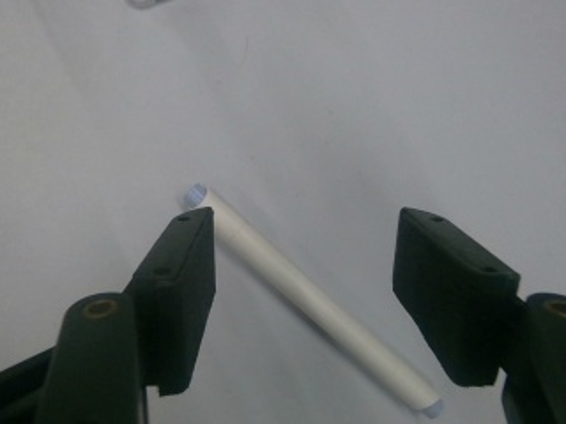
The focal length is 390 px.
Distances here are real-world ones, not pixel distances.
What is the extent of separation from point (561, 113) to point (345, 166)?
0.14 meters

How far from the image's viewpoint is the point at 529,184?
21.7 centimetres

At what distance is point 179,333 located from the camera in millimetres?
70

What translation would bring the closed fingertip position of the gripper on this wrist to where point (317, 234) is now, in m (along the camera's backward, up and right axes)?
(-0.072, -0.004, 0.013)

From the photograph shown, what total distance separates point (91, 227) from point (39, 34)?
95 millimetres

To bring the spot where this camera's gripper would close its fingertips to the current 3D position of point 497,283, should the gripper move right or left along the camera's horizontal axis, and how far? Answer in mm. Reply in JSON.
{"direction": "right", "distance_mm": 35}

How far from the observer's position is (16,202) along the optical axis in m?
0.16

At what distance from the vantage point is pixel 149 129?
0.577ft

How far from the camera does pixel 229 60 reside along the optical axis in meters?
0.19

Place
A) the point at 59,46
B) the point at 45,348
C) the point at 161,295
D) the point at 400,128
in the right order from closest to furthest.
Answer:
the point at 161,295 < the point at 45,348 < the point at 59,46 < the point at 400,128

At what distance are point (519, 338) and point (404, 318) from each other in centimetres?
12.2

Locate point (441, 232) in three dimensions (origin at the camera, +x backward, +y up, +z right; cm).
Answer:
(-8.7, -0.5, 3.5)

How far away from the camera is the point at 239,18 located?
0.644ft

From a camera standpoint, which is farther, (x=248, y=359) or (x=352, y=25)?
(x=352, y=25)

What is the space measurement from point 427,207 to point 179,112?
0.434 ft

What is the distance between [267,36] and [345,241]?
112mm

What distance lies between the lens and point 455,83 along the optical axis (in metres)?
0.22

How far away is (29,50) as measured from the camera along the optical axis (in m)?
0.17

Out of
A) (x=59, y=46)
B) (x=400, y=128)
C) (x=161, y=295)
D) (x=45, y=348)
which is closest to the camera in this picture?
(x=161, y=295)

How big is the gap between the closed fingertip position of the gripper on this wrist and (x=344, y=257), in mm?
79

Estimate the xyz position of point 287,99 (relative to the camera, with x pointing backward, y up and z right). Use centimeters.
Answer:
(-19.4, 5.7, 0.2)

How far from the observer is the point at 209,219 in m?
0.10

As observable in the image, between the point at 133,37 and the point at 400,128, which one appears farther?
the point at 400,128

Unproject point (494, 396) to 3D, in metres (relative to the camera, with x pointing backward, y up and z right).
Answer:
(-0.190, -0.089, 0.102)

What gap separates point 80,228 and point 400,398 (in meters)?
0.16

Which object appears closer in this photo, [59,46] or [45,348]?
[45,348]

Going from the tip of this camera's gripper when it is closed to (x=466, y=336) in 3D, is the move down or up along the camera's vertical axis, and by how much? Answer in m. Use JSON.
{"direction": "down", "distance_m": 0.017}
